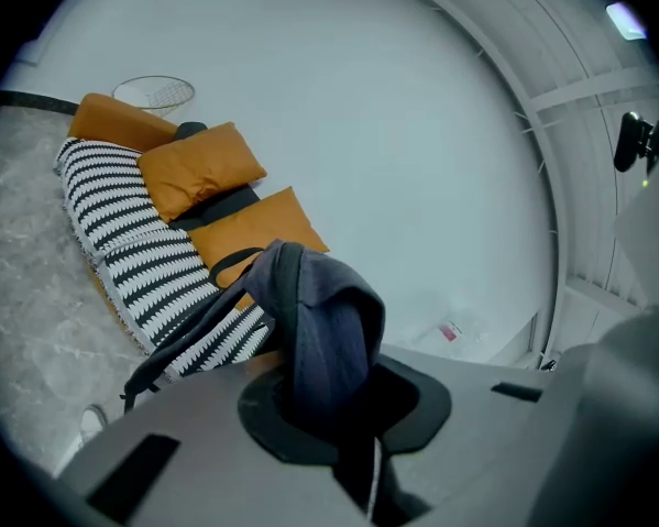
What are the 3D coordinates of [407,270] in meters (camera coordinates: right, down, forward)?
(0.474, 0.042, 0.949)

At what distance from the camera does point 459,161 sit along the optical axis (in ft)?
2.513

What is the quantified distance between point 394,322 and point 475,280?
2.293ft

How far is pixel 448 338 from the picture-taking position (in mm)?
872

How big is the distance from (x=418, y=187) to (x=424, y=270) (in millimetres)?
500

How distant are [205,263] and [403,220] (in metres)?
0.999

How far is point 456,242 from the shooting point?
0.904m

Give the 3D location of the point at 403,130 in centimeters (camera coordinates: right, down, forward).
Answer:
(41.0, -75.0, 73.0)

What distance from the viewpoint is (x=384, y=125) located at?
72.6 cm

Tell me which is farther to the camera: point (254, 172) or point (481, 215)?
point (481, 215)

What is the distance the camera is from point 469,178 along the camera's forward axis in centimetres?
79.3

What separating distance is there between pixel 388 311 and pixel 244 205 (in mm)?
1054

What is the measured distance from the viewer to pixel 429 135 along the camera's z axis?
732mm

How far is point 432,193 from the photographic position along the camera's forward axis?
32.52 inches

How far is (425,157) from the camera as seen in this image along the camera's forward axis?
771 mm
